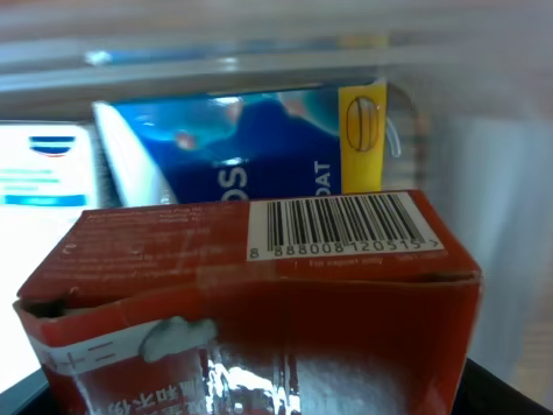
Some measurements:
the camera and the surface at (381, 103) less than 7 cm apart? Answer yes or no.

no

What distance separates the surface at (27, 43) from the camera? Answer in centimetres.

14.1 cm

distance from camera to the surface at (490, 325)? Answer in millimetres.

163 mm

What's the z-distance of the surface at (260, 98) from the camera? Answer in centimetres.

10.9 cm

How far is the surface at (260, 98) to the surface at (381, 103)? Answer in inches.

1.5 in

